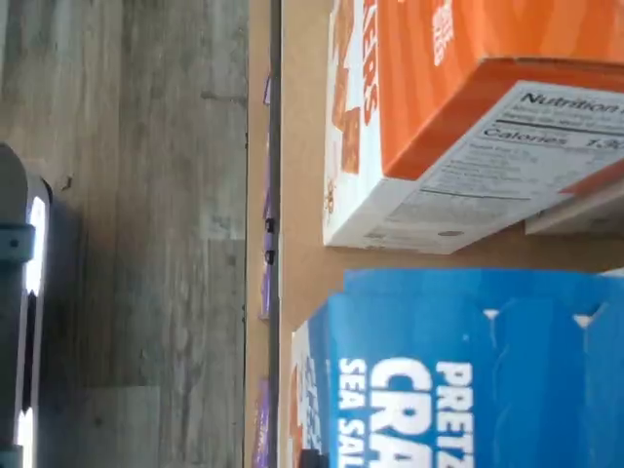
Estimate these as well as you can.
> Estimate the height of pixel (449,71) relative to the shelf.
19.3 cm
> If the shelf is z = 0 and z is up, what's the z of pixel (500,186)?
13.3 cm
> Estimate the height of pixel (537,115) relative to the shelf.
18.7 cm
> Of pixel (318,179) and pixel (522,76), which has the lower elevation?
pixel (318,179)
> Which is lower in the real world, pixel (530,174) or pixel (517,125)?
pixel (530,174)
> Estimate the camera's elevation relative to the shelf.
31.5 cm
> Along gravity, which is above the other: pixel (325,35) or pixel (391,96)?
pixel (391,96)
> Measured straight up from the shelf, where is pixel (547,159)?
16.0 cm
